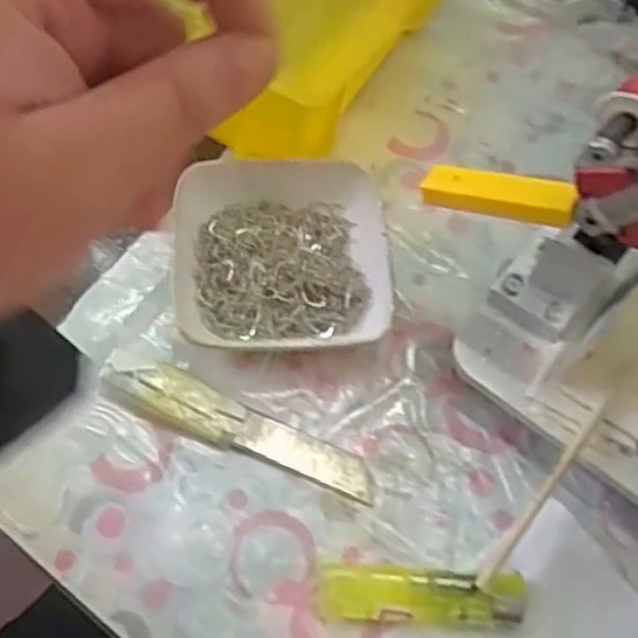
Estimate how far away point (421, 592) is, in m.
0.306
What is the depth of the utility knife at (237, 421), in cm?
34.3
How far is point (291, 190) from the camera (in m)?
0.368
